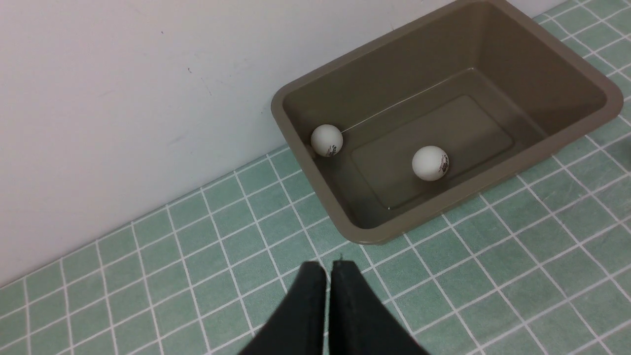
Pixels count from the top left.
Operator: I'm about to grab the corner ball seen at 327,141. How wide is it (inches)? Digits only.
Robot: 1.6
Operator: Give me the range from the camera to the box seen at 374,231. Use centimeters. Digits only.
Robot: 40.1
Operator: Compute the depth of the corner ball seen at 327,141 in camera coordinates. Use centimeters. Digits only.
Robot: 53.5
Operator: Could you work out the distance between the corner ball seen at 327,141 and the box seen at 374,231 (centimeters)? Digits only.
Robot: 16.9
